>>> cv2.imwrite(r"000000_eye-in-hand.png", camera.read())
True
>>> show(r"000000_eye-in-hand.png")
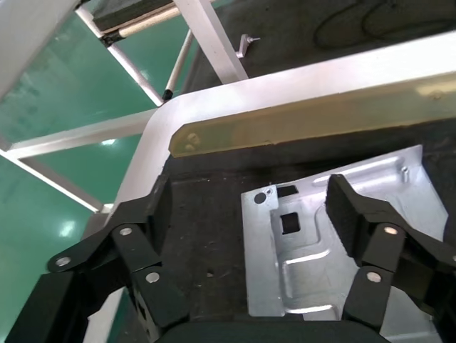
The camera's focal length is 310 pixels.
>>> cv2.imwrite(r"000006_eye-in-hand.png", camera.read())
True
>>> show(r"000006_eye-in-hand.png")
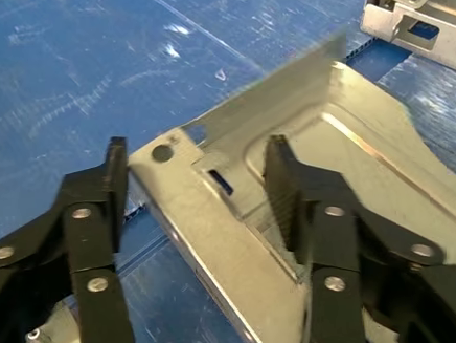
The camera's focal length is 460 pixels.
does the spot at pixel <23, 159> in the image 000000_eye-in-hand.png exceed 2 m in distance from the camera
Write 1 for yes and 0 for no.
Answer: 0
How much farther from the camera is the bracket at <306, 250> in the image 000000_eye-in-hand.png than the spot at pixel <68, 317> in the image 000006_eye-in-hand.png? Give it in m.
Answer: 0.051 m.
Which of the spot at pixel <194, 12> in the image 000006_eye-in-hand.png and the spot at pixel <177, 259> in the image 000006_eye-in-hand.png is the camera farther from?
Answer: The spot at pixel <194, 12> in the image 000006_eye-in-hand.png.
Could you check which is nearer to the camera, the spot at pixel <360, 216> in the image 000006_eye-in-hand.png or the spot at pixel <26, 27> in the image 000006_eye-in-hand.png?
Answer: The spot at pixel <360, 216> in the image 000006_eye-in-hand.png.
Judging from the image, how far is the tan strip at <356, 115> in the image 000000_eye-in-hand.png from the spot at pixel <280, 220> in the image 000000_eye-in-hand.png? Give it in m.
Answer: ~0.101 m.
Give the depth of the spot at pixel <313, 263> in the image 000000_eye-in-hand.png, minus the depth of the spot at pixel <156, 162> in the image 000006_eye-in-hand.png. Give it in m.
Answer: 0.031 m.
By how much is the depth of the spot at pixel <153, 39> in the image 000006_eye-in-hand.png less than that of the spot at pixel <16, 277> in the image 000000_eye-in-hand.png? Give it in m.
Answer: 0.764 m.
